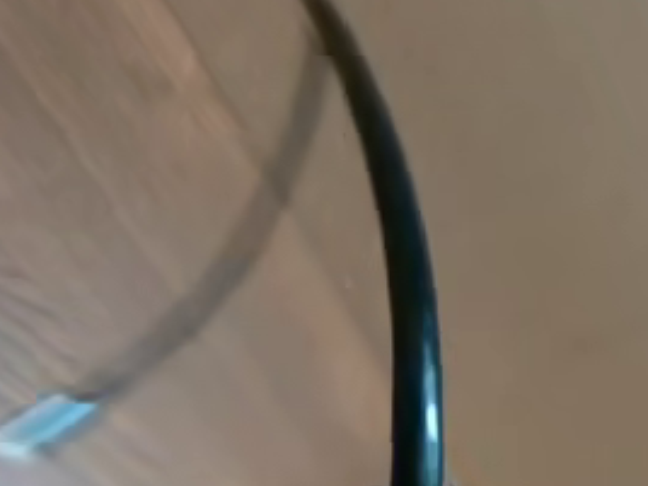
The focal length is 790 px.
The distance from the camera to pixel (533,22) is 55.8 cm.
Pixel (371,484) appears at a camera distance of 72.6 cm.
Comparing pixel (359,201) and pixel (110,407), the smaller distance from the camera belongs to pixel (110,407).
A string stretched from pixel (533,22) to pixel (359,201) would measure 23.0 cm.
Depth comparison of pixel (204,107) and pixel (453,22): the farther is pixel (204,107).
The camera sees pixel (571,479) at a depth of 73.1 cm.
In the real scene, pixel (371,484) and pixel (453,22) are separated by 41.8 cm, point to point.
